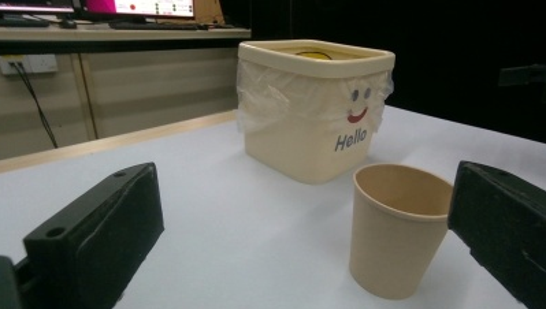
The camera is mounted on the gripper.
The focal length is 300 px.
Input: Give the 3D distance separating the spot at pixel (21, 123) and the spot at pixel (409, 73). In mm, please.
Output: about 1591 mm
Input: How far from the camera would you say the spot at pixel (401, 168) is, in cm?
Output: about 23.7 cm
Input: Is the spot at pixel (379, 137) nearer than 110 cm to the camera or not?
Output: yes
